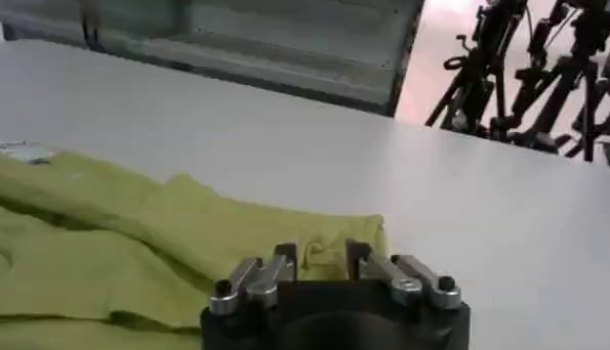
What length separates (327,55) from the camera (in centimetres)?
134.6

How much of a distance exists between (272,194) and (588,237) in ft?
1.062

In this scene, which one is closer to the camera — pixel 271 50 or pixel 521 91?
pixel 521 91

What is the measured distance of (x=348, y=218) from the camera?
0.995 feet

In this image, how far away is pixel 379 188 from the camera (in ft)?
1.190

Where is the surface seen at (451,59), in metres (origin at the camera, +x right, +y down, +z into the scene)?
(0.532, -0.417, 1.214)

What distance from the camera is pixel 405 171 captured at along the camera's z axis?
0.407 meters

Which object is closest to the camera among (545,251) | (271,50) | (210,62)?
(545,251)

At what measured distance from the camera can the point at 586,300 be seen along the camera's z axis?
0.252 metres

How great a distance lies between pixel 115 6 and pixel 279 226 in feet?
3.820

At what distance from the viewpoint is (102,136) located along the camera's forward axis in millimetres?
384

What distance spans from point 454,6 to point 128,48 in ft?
3.790

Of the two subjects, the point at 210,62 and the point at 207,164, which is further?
the point at 210,62

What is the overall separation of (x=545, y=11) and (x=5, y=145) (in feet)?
5.239

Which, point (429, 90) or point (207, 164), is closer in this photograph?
point (207, 164)

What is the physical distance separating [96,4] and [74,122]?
85.6cm

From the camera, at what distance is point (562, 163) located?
51.0 cm

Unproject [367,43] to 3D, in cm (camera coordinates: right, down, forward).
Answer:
(23.9, -49.9, 128.6)

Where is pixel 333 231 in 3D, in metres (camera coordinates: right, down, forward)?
(0.025, 0.048, 0.287)

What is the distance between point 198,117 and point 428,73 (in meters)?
1.061

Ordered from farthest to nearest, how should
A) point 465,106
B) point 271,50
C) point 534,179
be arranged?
point 271,50 → point 465,106 → point 534,179

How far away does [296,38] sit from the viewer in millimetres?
1352

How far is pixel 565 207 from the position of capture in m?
0.384
